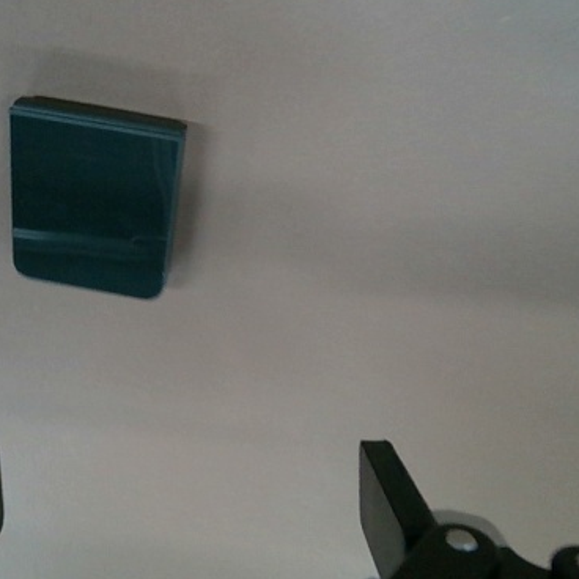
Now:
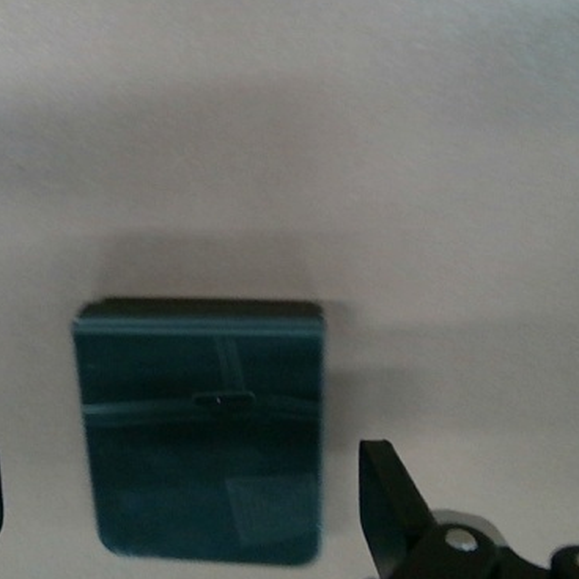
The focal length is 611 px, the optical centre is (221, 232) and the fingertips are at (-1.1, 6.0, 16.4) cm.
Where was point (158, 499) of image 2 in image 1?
[56, 240]
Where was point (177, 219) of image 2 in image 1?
[93, 45]
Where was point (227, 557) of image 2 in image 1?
[99, 287]
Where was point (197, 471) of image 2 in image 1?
[85, 225]
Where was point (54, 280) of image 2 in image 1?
out of view
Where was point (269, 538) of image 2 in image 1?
[128, 277]
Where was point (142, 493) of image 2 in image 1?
[46, 235]
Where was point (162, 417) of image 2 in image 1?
[66, 183]
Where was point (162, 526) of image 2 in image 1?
[57, 260]
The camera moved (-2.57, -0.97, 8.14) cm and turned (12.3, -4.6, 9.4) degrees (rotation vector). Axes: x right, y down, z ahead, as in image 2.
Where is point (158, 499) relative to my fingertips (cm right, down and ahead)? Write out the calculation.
In image 1: (56, 240)
Lens distortion: small
With the camera's turn undone = (56, 240) rotated by (-12.3, 4.6, -9.4) degrees = (118, 395)
Shift in y = 395 - 499 = -104 px
Pixels from centre = 395 - 232 = 163 px
Depth = (focal length × move down - pixels from centre × move ahead) / shift = (611 × (-0.97) - 163 × 8.14) / (-104) = (-592.67 - 1326.82) / (-104) = -1919.49 / (-104) = 18.5 cm
Right of the camera = (x - centre x) × depth / focal length = (158 - 221) × 18.5 / 611 = -1.9 cm
Down from the camera = (y - centre y) × depth / focal length = (499 - 232) × 18.5 / 611 = 8.1 cm
Offset = (right, down, depth) - fingertips = (-1.9, 8.1, 18.5) - (-1.1, 6.0, 16.4) = (-0.8, 2.1, 2.1) cm
Between the fingers? no
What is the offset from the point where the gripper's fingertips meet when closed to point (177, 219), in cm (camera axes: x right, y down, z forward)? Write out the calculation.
In image 1: (93, 45)
Lens distortion: small
With the camera's turn undone = (93, 45) rotated by (-12.3, 4.6, -9.4) degrees = (130, 201)
Shift in x = 130 - 177 = -47 px
Pixels from centre = 130 - 221 = -91 px
Depth = (focal length × move right - pixels from centre × move ahead) / shift = (611 × (-2.57) - (-91) × 8.14) / (-47) = (-1570.27 - (-740.74)) / (-47) = -829.53 / (-47) = 17.6 cm
Right of the camera = (x - centre x) × depth / focal length = (177 - 221) × 17.6 / 611 = -1.3 cm
Down from the camera = (y - centre y) × depth / focal length = (219 - 232) × 17.6 / 611 = -0.4 cm
Offset = (right, down, depth) - fingertips = (-1.3, -0.4, 17.6) - (-1.1, 6.0, 16.4) = (-0.2, -6.4, 1.2) cm
Between the fingers? no
